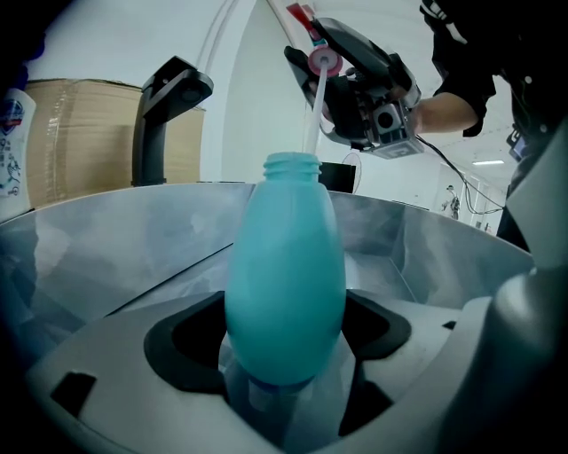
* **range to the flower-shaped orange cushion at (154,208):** not found
* **pixel (327,242) depth (from camera):** 2.8 inches
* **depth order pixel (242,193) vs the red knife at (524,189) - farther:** red knife not found
* **the bottle at (284,284) observed depth:** 2.5 inches
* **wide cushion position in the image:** not in this picture
